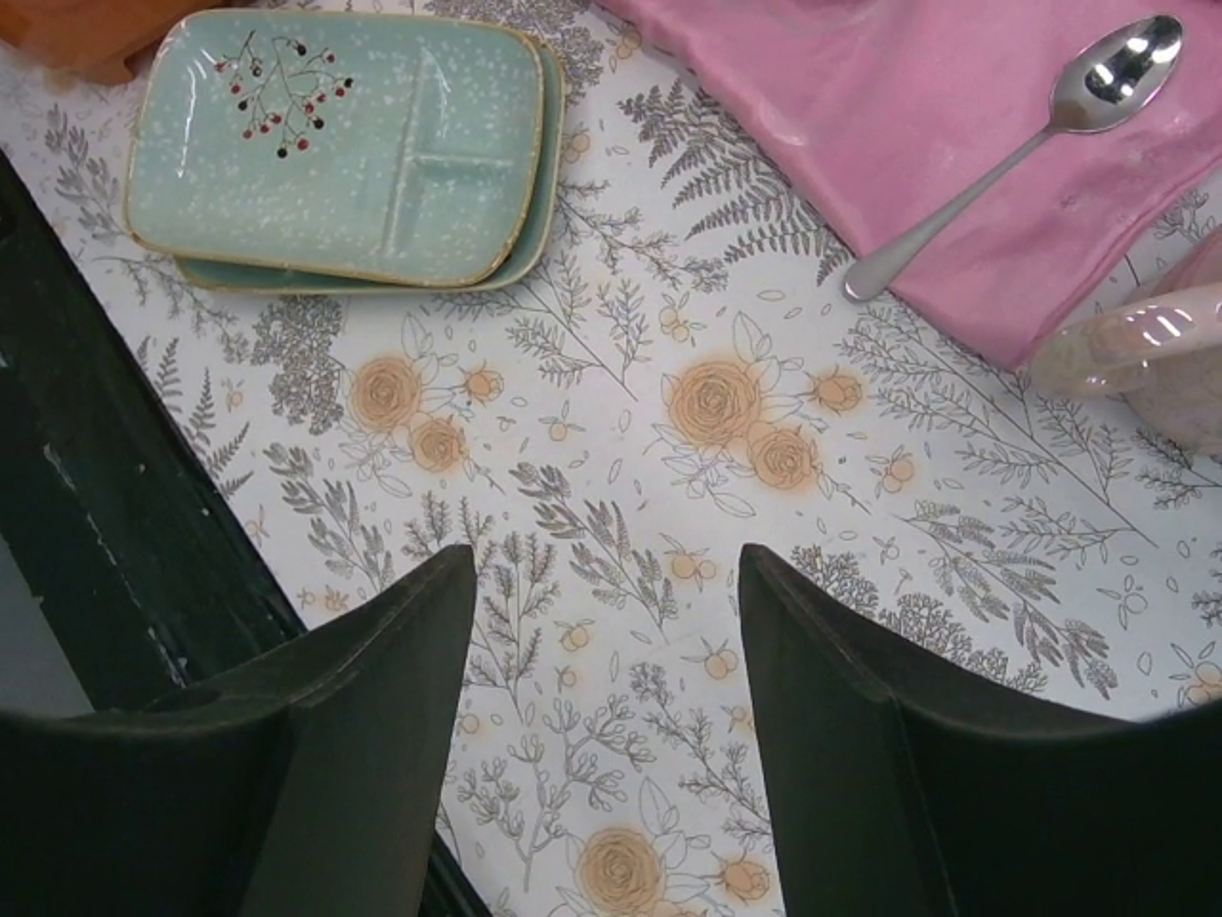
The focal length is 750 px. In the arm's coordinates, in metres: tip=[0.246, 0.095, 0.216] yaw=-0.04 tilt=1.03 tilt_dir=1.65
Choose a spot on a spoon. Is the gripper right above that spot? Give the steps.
Spoon: pixel (1121, 71)
Spot straight below the gripper: (701, 570)
Gap right in the picture ≈ 0.183 m
Gap up in the picture ≈ 0.204 m
Picture right, in the arm's axes = (cos(yaw), sin(yaw)) = (cos(-0.04), sin(-0.04)) = (0.999, -0.040)
Picture up, in the arm's axes = (-sin(yaw), cos(yaw)) = (0.040, 0.999)
Move = gap right · picture right + gap up · picture up = 0.183 · (0.999, -0.040) + 0.204 · (0.040, 0.999) = (0.191, 0.196) m
Goal = tip + move = (0.246, 0.095) + (0.191, 0.196) = (0.437, 0.291) m
Length of the move = √(0.191² + 0.196²) = 0.274 m
Lined up (within 0.02 m)? 0.274 ≥ 0.02, so no
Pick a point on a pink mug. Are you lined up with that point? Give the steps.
Pink mug: pixel (1152, 352)
Spot straight below the gripper: (701, 570)
Gap right in the picture ≈ 0.152 m
Gap up in the picture ≈ 0.066 m
Picture right, in the arm's axes = (cos(yaw), sin(yaw)) = (cos(-0.04), sin(-0.04)) = (0.999, -0.040)
Picture up, in the arm's axes = (-sin(yaw), cos(yaw)) = (0.040, 0.999)
Move = gap right · picture right + gap up · picture up = 0.152 · (0.999, -0.040) + 0.066 · (0.040, 0.999) = (0.154, 0.060) m
Goal = tip + move = (0.246, 0.095) + (0.154, 0.060) = (0.400, 0.155) m
Length of the move = √(0.154² + 0.060²) = 0.165 m
Lined up (within 0.02 m)? 0.165 ≥ 0.02, so no
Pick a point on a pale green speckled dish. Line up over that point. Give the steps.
Pale green speckled dish: pixel (354, 144)
Spot straight below the gripper: (701, 570)
Gap right in the picture ≈ -0.171 m
Gap up in the picture ≈ 0.216 m
Picture right, in the arm's axes = (cos(yaw), sin(yaw)) = (cos(-0.04), sin(-0.04)) = (0.999, -0.040)
Picture up, in the arm's axes = (-sin(yaw), cos(yaw)) = (0.040, 0.999)
Move = gap right · picture right + gap up · picture up = -0.171 · (0.999, -0.040) + 0.216 · (0.040, 0.999) = (-0.162, 0.223) m
Goal = tip + move = (0.246, 0.095) + (-0.162, 0.223) = (0.084, 0.318) m
Length of the move = √((-0.162)² + 0.223²) = 0.276 m
Lined up to begin with (within 0.02 m)? 0.276 ≥ 0.02, so no
